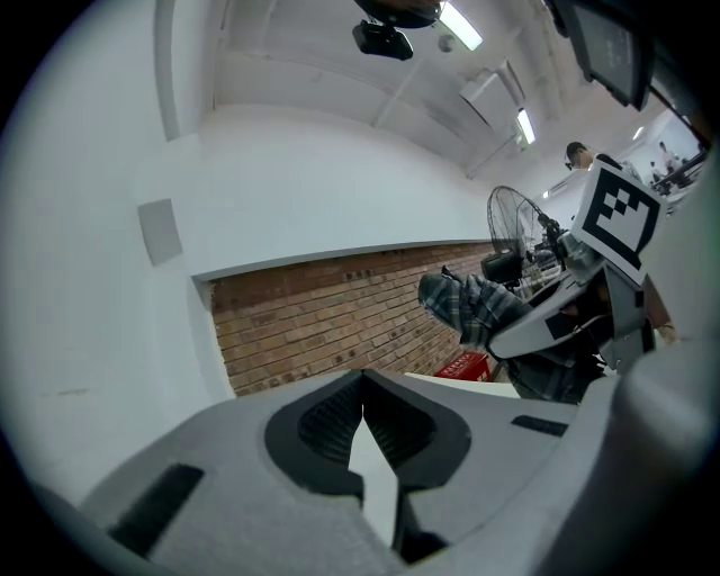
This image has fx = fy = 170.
i need the depth for point (419,160)
[inches] Format: JSON
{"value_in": 70.2}
what is distance of point (371,170) to the camera
[inches] Format: JSON
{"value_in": 48.3}
From point (226,165), how far is point (394,321) (inches)? Format: JSON
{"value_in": 54.4}
Check whether the distance from the camera to point (226,165) exceeds 10 inches. Format: JSON
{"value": true}
Of the two, point (450,203) and point (280,181), which one is farther back? Format: JSON
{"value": "point (450,203)"}
In this picture, how far from the camera is point (367,246) (inches)? Format: JSON
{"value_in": 37.2}
Checking: how far is point (394,321) from my camera right now (inches)? Format: JSON
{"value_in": 40.9}
How far are point (371,170) and point (419,160) from each other (inches)? Format: JSON
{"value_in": 42.2}
